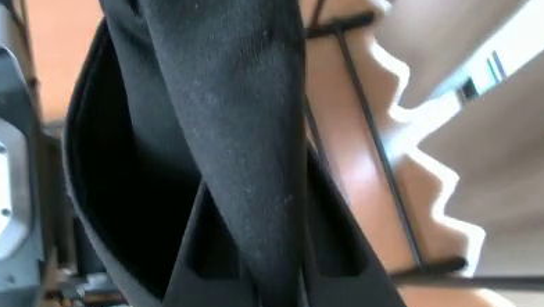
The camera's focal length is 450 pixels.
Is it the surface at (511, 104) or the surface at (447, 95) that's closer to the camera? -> The surface at (511, 104).
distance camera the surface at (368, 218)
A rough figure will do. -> 1.2 metres.
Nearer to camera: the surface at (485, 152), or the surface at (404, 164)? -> The surface at (485, 152).
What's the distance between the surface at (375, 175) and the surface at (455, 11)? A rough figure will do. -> 0.5 metres.
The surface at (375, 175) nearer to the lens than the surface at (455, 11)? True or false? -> False.
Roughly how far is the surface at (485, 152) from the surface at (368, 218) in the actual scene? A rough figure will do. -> 0.3 metres.
